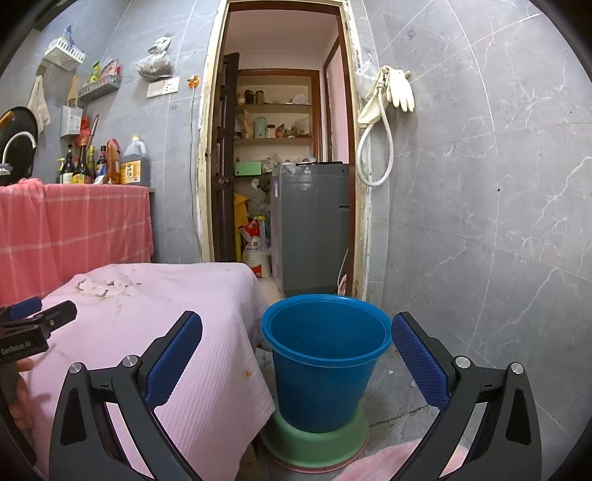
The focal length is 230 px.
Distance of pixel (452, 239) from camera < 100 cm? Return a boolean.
True

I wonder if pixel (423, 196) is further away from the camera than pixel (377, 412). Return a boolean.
True

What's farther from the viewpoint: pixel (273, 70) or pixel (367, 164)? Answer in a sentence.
It's pixel (273, 70).

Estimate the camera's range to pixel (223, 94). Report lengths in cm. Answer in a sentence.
It's about 150.7 cm away.

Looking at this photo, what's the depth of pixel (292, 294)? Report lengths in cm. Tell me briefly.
Maybe 142.9 cm.

